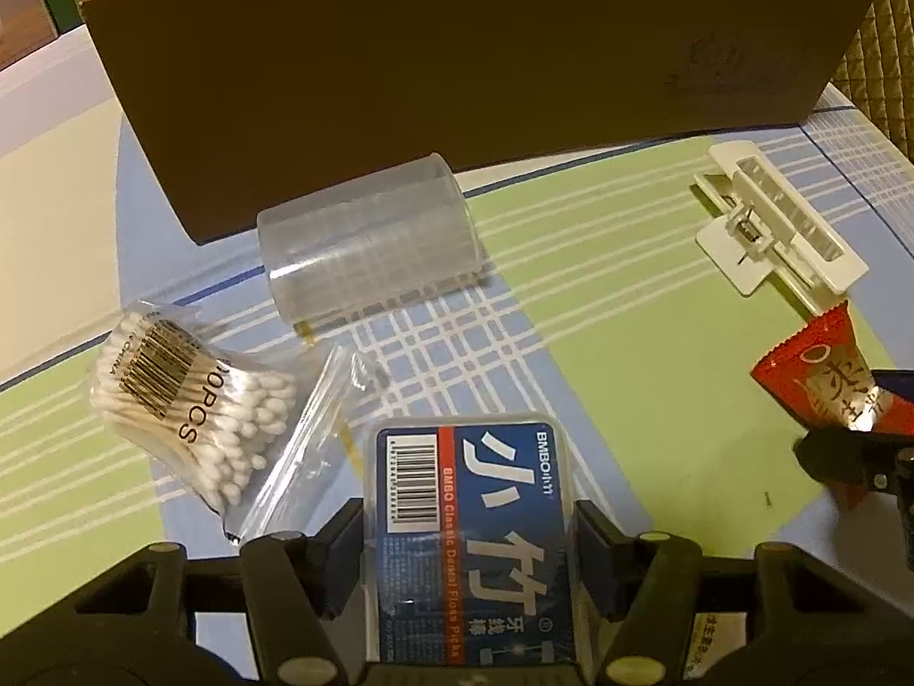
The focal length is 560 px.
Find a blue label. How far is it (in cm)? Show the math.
Location: (472, 524)
Endpoints: (377, 549), (566, 541)
Size in pixels = √((566 - 377)² + (549 - 541)²) = 189 px
Real size ≈ 4.6 cm
Depth = focal length · real size / size in pixels = 560 · 4.6 / 189 = 13.6 cm
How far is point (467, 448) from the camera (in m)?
0.144
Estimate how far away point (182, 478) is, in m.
0.163
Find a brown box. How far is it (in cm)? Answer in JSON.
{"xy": [284, 66], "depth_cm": 15.1}
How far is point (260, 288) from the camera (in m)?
0.202
